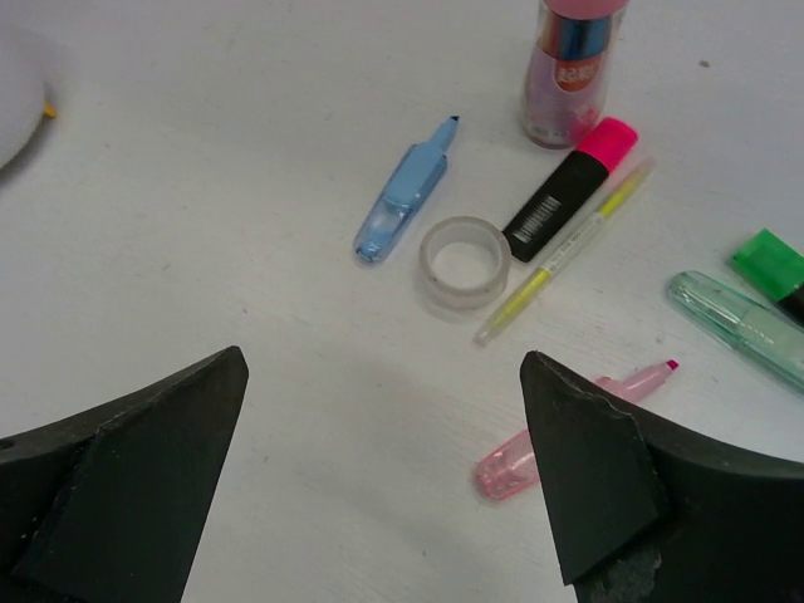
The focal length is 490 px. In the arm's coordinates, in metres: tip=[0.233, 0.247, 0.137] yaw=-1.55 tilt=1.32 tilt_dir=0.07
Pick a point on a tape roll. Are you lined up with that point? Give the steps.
Tape roll: pixel (464, 260)
Spot straight below the gripper: (425, 435)
Gap right in the image ≈ 0.024 m
Gap up in the image ≈ 0.101 m
Image right, in the arm's axes = (cos(yaw), sin(yaw)) = (cos(-1.55), sin(-1.55)) = (0.021, -1.000)
Image up, in the arm's axes = (-sin(yaw), cos(yaw)) = (1.000, 0.021)
Move = gap right * image right + gap up * image up = 0.024 * (0.021, -1.000) + 0.101 * (1.000, 0.021) = (0.102, -0.022) m
Goal = tip + move = (0.233, 0.247) + (0.102, -0.022) = (0.335, 0.225) m
Length of the move = sqrt(0.102^2 + (-0.022)^2) = 0.104 m
Lined up (within 0.02 m)? 0.104 >= 0.02, so no
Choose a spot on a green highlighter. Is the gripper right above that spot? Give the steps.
Green highlighter: pixel (769, 264)
Spot straight below the gripper: (425, 435)
Gap right in the image ≈ 0.181 m
Gap up in the image ≈ 0.080 m
Image right, in the arm's axes = (cos(yaw), sin(yaw)) = (cos(-1.55), sin(-1.55)) = (0.021, -1.000)
Image up, in the arm's axes = (-sin(yaw), cos(yaw)) = (1.000, 0.021)
Move = gap right * image right + gap up * image up = 0.181 * (0.021, -1.000) + 0.080 * (1.000, 0.021) = (0.084, -0.179) m
Goal = tip + move = (0.233, 0.247) + (0.084, -0.179) = (0.317, 0.068) m
Length of the move = sqrt(0.084^2 + (-0.179)^2) = 0.198 m
Lined up (within 0.02 m)? 0.198 >= 0.02, so no
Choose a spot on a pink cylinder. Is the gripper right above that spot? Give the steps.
Pink cylinder: pixel (572, 69)
Spot straight below the gripper: (425, 435)
Gap right in the image ≈ 0.086 m
Gap up in the image ≈ 0.172 m
Image right, in the arm's axes = (cos(yaw), sin(yaw)) = (cos(-1.55), sin(-1.55)) = (0.021, -1.000)
Image up, in the arm's axes = (-sin(yaw), cos(yaw)) = (1.000, 0.021)
Move = gap right * image right + gap up * image up = 0.086 * (0.021, -1.000) + 0.172 * (1.000, 0.021) = (0.174, -0.082) m
Goal = tip + move = (0.233, 0.247) + (0.174, -0.082) = (0.407, 0.165) m
Length of the move = sqrt(0.174^2 + (-0.082)^2) = 0.192 m
Lined up (within 0.02 m)? 0.192 >= 0.02, so no
